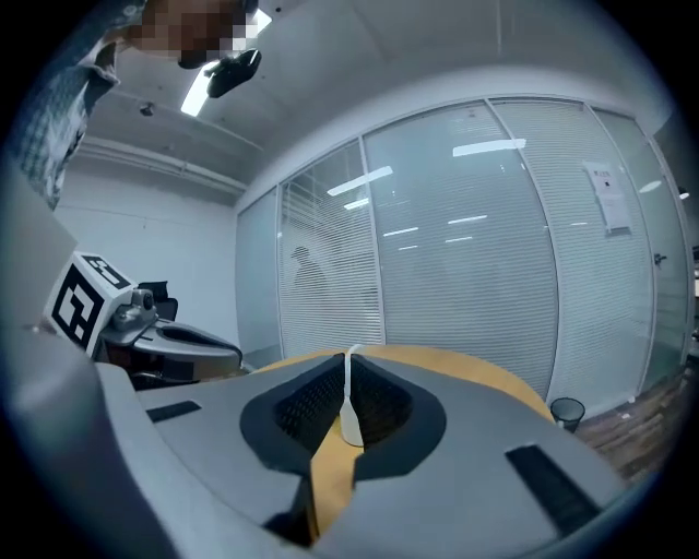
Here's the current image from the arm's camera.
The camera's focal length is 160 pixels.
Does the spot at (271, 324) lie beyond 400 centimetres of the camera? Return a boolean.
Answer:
False
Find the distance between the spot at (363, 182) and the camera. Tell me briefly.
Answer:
Seen from the camera, the spot at (363, 182) lies at a depth of 114.2 centimetres.
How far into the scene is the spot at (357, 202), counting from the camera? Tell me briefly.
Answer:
The spot at (357, 202) lies at roughly 115.6 centimetres from the camera.
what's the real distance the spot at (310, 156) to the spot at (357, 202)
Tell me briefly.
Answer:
From the spot at (310, 156) to the spot at (357, 202) it is 85.8 centimetres.
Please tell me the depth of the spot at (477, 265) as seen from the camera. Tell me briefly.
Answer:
The z-distance from the camera to the spot at (477, 265) is 76.5 centimetres.
